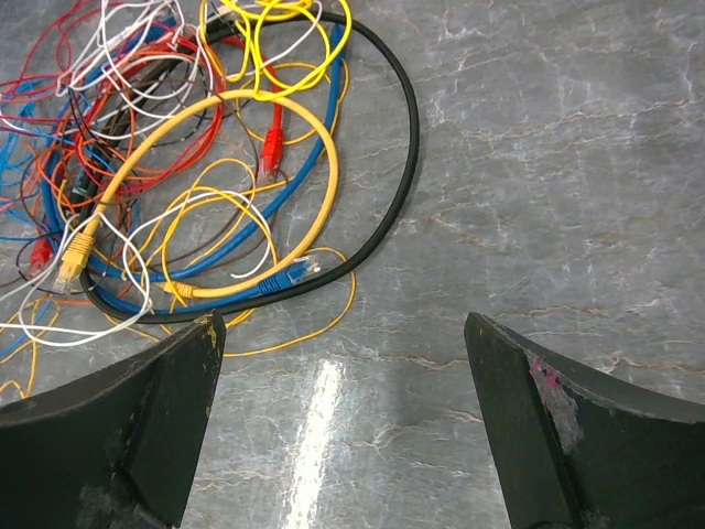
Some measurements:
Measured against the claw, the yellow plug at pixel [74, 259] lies left.
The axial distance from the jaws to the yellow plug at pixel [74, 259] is 12 cm.
